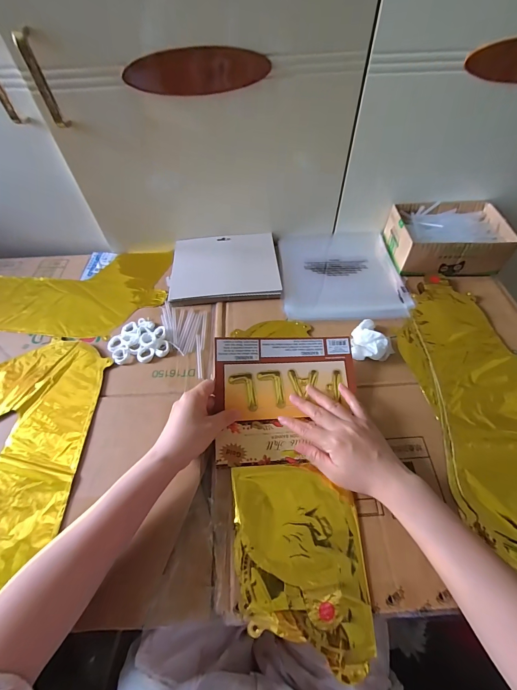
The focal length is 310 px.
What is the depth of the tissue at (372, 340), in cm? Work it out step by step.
Edges: (350, 342), (391, 342)
Real size ≈ 6.2 cm
Apparent size = 391 − 350 = 41 px
Depth = focal length × real size / apparent size = 310 × 6.2 / 41 = 46.9 cm
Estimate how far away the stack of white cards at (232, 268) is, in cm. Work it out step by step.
Edges: (168, 281), (279, 272)
Real size ≈ 20.6 cm
Apparent size = √((279 − 168)² + (281 − 272)²) = 111 px
Depth = focal length × real size / apparent size = 310 × 20.6 / 111 = 57.5 cm
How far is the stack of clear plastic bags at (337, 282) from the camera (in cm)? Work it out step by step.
Edges: (282, 297), (411, 297)
Real size ≈ 24.1 cm
Apparent size = 411 − 282 = 129 px
Depth = focal length × real size / apparent size = 310 × 24.1 / 129 = 57.9 cm
